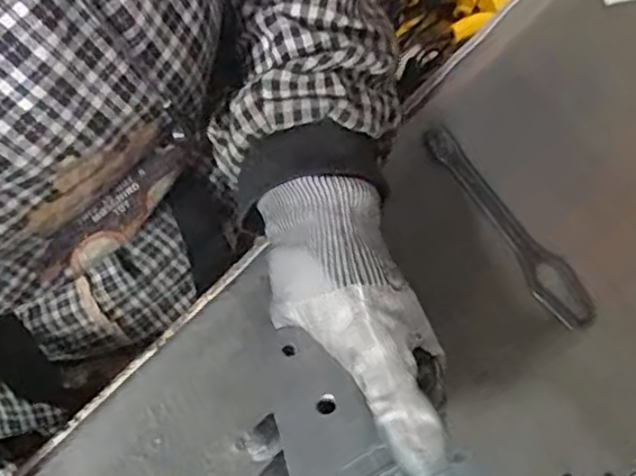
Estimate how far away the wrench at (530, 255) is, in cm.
39.3
